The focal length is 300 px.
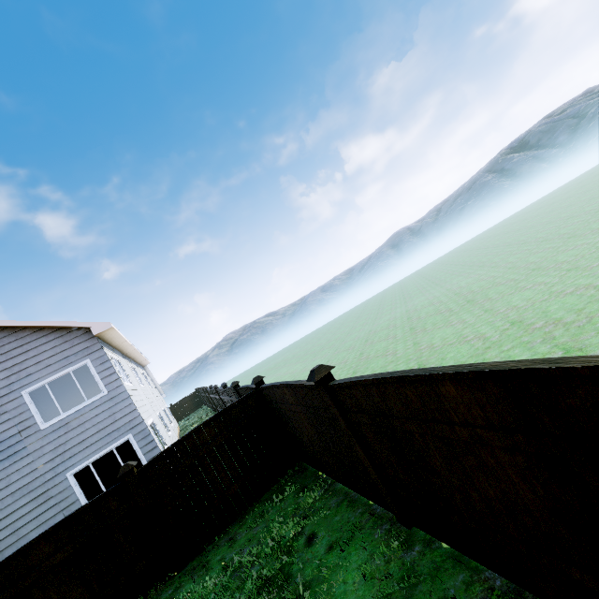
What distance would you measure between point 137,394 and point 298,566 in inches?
422

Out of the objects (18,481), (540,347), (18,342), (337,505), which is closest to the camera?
(337,505)

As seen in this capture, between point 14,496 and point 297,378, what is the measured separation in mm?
12177

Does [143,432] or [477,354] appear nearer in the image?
[477,354]

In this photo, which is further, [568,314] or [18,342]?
[18,342]

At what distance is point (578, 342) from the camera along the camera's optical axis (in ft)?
17.3

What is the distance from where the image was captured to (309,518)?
4980 millimetres

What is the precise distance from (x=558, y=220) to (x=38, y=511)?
2800 centimetres

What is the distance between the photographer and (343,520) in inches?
176

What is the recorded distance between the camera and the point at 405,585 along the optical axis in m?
3.09

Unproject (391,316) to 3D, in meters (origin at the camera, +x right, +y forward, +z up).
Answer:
(6.00, 19.48, -1.13)

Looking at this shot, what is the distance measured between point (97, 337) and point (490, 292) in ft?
49.7

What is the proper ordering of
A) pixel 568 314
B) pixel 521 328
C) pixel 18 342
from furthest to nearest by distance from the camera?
1. pixel 18 342
2. pixel 521 328
3. pixel 568 314

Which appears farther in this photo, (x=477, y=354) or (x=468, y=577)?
(x=477, y=354)

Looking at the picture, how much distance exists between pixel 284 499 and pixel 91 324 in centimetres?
899

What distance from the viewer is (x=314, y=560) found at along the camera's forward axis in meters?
4.08

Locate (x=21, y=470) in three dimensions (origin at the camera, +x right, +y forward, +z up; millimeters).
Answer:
(-8498, 9141, -5213)

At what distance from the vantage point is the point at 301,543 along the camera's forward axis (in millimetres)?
4527

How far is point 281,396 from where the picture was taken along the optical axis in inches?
230

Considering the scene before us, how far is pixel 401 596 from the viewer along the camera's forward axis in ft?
9.88

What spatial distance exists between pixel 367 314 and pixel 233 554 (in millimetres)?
26388

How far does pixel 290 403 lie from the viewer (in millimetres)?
5566

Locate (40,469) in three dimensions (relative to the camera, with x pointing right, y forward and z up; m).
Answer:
(-8.03, 9.30, -5.27)
